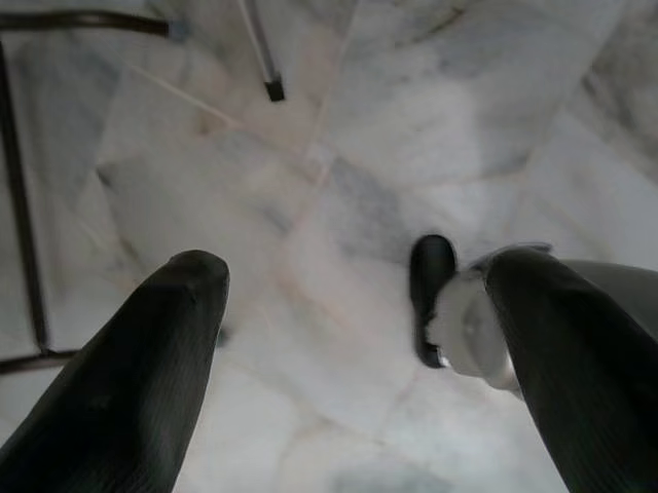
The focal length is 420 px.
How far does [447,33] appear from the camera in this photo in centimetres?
60.2

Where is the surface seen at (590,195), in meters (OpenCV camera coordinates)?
(0.370, -0.070, 0.593)

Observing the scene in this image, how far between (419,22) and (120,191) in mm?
518

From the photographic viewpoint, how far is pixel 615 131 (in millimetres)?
589

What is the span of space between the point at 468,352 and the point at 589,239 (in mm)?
360

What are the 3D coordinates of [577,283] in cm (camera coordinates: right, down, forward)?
(4.8, 0.8, 8.1)

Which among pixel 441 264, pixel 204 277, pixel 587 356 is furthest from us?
pixel 441 264

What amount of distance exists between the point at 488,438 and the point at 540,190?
36.9 cm

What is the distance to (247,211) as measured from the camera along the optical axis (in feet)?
2.086

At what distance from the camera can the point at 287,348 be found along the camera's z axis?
25.03 inches

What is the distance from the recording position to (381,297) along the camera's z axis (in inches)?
24.47

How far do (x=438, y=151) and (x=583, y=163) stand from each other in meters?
0.205

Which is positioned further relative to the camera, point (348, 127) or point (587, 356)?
point (348, 127)

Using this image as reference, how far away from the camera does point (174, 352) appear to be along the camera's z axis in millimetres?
69

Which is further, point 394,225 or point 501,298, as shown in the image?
point 394,225

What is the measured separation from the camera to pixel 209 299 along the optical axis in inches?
3.46

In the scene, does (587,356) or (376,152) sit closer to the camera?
(587,356)

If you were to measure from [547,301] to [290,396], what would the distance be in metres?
0.609

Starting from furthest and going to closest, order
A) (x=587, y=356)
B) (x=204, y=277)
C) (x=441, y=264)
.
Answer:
1. (x=441, y=264)
2. (x=204, y=277)
3. (x=587, y=356)

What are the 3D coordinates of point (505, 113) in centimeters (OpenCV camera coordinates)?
(25.1, -18.9, 60.0)

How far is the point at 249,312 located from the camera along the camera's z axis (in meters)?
0.640

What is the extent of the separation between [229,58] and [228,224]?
0.250 metres

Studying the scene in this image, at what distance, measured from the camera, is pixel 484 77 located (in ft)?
1.970
